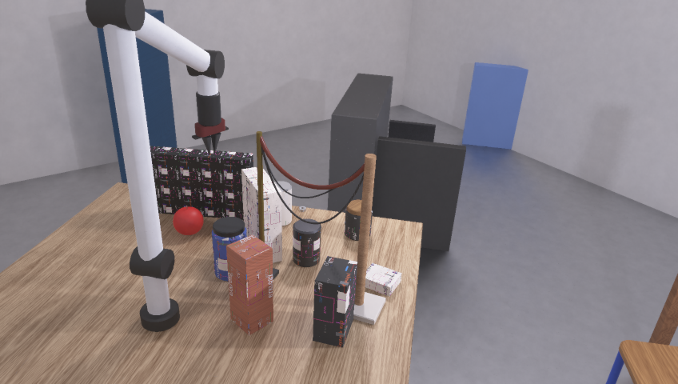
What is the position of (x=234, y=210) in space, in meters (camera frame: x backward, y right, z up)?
(-1.566, -0.313, -0.056)

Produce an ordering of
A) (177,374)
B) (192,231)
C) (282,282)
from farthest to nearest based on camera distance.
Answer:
1. (192,231)
2. (282,282)
3. (177,374)

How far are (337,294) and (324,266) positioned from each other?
7.2 centimetres

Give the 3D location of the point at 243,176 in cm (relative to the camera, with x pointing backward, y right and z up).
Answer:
(-140.0, -25.6, 4.2)

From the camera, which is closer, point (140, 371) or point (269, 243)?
point (140, 371)

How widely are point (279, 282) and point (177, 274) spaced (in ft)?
0.853

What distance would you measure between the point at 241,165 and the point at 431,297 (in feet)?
4.904

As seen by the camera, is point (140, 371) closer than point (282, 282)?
Yes

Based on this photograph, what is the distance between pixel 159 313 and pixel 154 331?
4.1cm

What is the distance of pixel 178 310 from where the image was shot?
1167 millimetres

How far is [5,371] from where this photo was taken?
1.025m

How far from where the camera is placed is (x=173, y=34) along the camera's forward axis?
1018 mm

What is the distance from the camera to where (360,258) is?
1.168m

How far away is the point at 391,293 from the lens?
1.292 metres

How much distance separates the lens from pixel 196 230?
1.468m

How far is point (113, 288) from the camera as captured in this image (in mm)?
1265

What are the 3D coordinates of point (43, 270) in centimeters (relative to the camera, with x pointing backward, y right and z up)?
(-131.3, -74.3, -19.8)

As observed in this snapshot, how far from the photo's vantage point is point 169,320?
3.729 feet

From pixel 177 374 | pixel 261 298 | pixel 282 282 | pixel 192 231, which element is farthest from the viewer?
pixel 192 231

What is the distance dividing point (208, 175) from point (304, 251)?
39.1cm

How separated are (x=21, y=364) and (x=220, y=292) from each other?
426mm

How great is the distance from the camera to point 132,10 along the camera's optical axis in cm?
85.3
